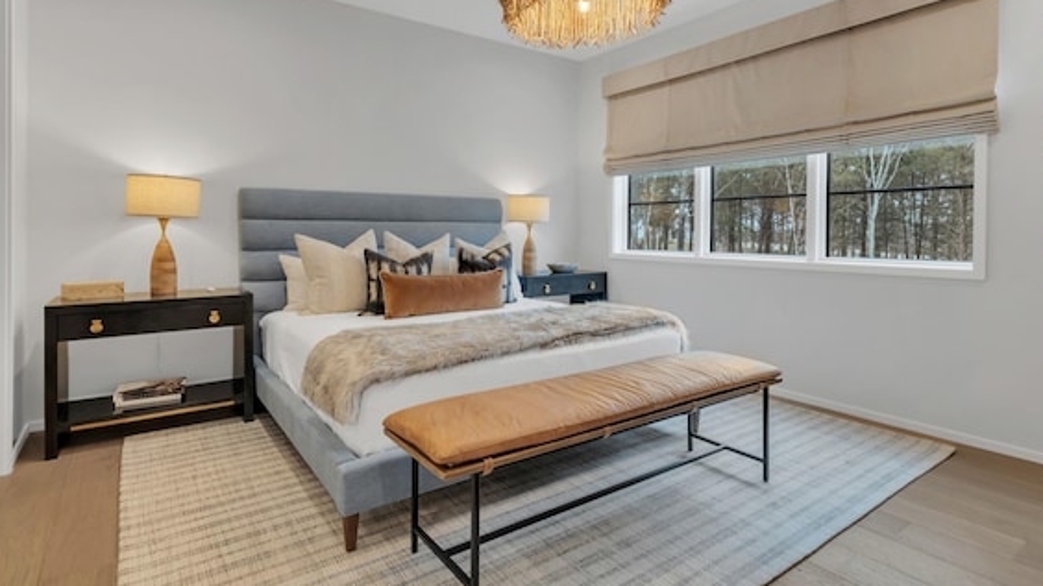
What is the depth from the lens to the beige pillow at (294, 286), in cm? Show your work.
Edges: (290, 254), (297, 311)
Real size parallel to the image plane: about 38.1 cm
Apparent size = sqrt((297 - 290)^2 + (311 - 254)^2) = 57 px
Focal length: about 560 px
Depth = focal length * real size / apparent size = 560 * 38.1 / 57 = 374.3 cm
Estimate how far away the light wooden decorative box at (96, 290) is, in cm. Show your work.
Edges: (58, 293), (125, 289)
Real size parallel to the image plane: about 36.4 cm
Apparent size = sqrt((125 - 58)^2 + (293 - 289)^2) = 67 px
Depth = focal length * real size / apparent size = 560 * 36.4 / 67 = 304.2 cm
